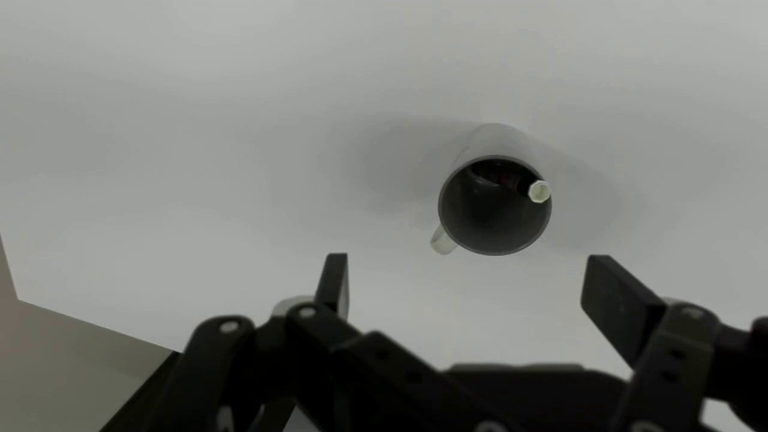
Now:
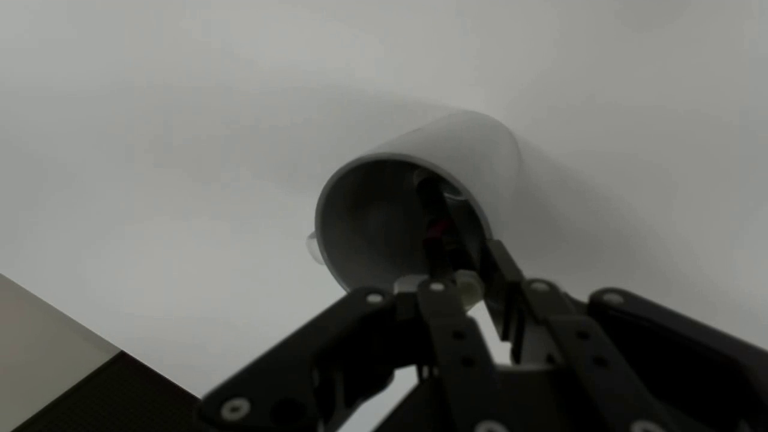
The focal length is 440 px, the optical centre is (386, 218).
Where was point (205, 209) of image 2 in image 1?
[280, 214]
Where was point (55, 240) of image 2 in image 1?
[127, 267]
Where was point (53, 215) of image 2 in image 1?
[127, 244]
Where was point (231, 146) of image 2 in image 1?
[304, 162]
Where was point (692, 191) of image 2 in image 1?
[631, 146]
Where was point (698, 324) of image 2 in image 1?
on the gripper
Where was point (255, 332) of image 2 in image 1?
hidden
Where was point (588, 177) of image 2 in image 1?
[568, 147]
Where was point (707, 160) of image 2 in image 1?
[636, 126]
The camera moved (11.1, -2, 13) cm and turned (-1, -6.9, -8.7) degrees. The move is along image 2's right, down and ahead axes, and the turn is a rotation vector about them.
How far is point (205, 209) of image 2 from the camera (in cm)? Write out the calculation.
Match in image 1: (280, 214)
Lens distortion: small
Corrected for the turn = (280, 214) rotated by (1, 6.9, 8.7) degrees = (337, 195)
Shift in x = 337 - 205 = 132 px
Pixels from centre = 337 - 386 = -49 px
Depth = (focal length * move right - pixels from centre * move ahead) / shift = (440 * 11.1 - (-49) * 13) / 132 = (4884 - (-637)) / 132 = 5521 / 132 = 41.8 cm
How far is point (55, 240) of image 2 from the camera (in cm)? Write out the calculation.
Match in image 1: (127, 267)
Lens distortion: small
Corrected for the turn = (127, 267) rotated by (1, 6.9, 8.7) degrees = (190, 223)
Shift in x = 190 - 55 = 135 px
Pixels from centre = 190 - 386 = -196 px
Depth = (focal length * move right - pixels from centre * move ahead) / shift = (440 * 11.1 - (-196) * 13) / 135 = (4884 - (-2548)) / 135 = 7432 / 135 = 55.1 cm
